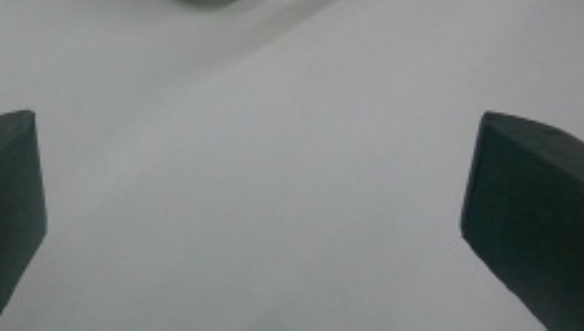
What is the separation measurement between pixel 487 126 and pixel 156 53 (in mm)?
157

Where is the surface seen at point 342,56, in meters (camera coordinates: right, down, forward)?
(0.020, -0.045, 0.231)

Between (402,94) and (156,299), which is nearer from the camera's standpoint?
(156,299)

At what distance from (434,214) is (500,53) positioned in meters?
0.100

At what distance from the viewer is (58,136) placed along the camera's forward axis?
183 mm

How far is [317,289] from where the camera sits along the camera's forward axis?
0.156 m

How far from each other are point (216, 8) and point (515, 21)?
136 mm

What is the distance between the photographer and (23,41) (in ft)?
0.712

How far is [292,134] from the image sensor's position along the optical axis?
19.7 centimetres

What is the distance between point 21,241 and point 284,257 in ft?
0.288

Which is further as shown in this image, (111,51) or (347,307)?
(111,51)

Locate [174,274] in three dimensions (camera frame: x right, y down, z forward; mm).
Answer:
(-34, 31, 153)

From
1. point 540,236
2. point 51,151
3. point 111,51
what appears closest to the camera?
point 540,236

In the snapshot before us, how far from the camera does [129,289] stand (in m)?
0.148

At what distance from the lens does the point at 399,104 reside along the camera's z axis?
21.4 centimetres

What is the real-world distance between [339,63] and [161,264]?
11.6cm

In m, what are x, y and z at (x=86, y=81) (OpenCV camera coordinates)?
(-0.081, -0.033, 0.204)

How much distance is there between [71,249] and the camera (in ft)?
0.506

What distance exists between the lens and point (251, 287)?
6.06 inches

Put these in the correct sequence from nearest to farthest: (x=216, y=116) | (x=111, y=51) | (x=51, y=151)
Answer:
(x=51, y=151) → (x=216, y=116) → (x=111, y=51)

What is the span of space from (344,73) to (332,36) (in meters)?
0.026

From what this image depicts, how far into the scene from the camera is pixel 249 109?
0.203m

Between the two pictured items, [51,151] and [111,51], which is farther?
[111,51]
